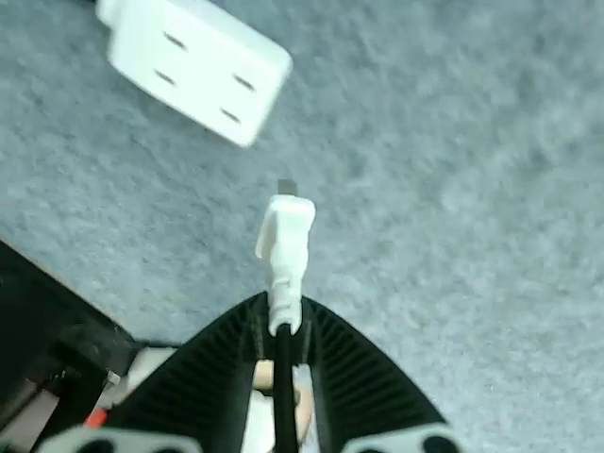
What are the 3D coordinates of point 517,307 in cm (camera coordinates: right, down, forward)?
(9.3, 3.6, 19.3)

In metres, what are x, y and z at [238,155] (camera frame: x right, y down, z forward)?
(-0.028, -0.027, 0.162)

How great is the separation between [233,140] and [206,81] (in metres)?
0.020

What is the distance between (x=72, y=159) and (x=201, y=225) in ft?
0.187

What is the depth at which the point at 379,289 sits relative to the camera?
19.6 cm

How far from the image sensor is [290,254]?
0.382 ft

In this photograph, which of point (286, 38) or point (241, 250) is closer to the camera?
point (286, 38)

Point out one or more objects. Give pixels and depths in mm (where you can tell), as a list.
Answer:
- white two-prong plug [285,237]
- white outlet socket [194,61]: 125 mm

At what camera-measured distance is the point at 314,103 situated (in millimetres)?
145

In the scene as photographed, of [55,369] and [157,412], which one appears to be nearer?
[157,412]

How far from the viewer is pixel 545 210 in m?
0.160

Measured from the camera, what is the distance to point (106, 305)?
0.227m

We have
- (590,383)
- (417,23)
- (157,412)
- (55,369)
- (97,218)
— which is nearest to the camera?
(157,412)

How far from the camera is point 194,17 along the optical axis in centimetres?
12.0

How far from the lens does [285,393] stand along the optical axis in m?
0.096

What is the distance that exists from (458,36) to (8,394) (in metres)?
0.240

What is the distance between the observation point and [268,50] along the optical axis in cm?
12.8
